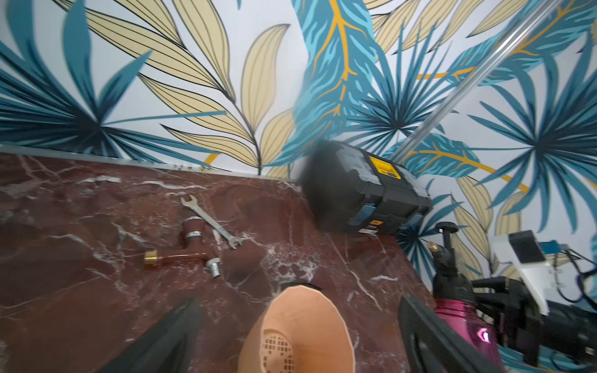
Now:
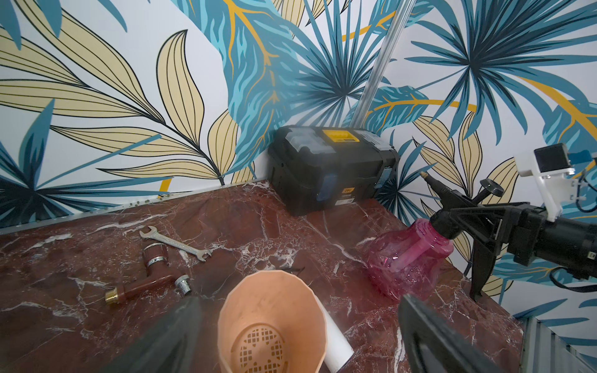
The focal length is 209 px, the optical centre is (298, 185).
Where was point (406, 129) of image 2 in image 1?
[447, 182]
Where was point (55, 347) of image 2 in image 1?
[91, 289]
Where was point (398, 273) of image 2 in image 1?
hidden
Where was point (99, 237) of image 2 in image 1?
[145, 191]
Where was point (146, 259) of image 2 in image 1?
[186, 229]
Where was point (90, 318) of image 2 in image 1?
[125, 271]
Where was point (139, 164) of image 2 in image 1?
[197, 132]
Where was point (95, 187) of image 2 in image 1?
[151, 141]
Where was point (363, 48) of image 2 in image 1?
[432, 92]
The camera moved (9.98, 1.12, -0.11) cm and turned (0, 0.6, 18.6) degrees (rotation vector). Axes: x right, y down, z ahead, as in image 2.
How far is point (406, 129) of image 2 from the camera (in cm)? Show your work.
In image 1: (447, 182)
Lens distortion: small
Corrected for the turn = (447, 182) rotated by (0, -0.6, -18.6) degrees = (435, 135)
Parallax in x = 435 - 406 = 29 px
Pixels from centre = 435 - 298 = 137 px
Depth = (focal length × move right - pixels from centre × move ahead) / parallax = (209 × 9.98 - 137 × (-0.11)) / 29 = (2085.82 - (-15.07)) / 29 = 2100.89 / 29 = 72.4 cm
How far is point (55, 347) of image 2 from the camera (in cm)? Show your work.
In image 1: (91, 289)
Lens distortion: small, but non-square pixels can throw off triangulation
Estimated depth ≈ 27.7 cm
